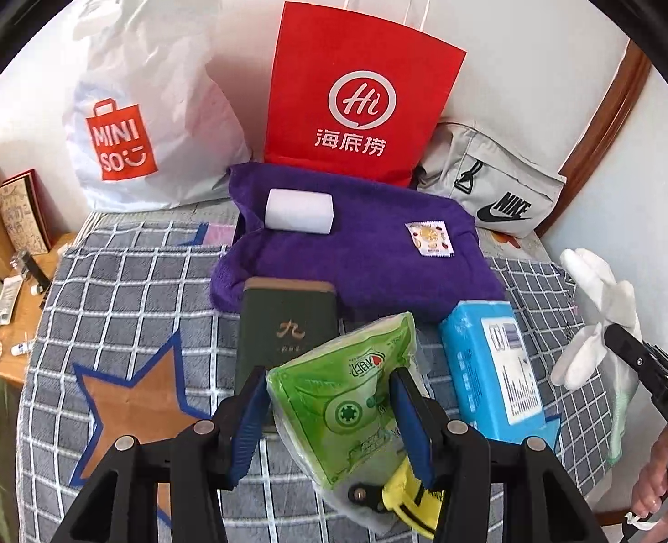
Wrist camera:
- Determine whether the green pack located at <353, 396> or the bed located at <129, 277> is closer to the camera.
A) the bed B) the green pack
- B)
- depth from camera for pixel <482, 238>
A) 31.8 inches B) 18.4 inches
- B)
- Find how much deeper pixel <536, 165> is than pixel <153, 382> in this image.
A) 7.9 inches B) 3.9 inches
- A)
- What's the camera depth reading for pixel <183, 184>?
A) 11.6 inches B) 7.7 inches
- A)
- In terms of depth, which comes first from the camera: pixel <528, 141> or pixel <206, 445>?
A) pixel <528, 141> B) pixel <206, 445>
- B)
- What's the camera depth reading for pixel <239, 92>?
A) 14.2 inches B) 29.4 inches
- A)
- how far is pixel <239, 92> from pixel <183, 184> in real life
A) 7.6 inches B) 11.1 inches
- A)
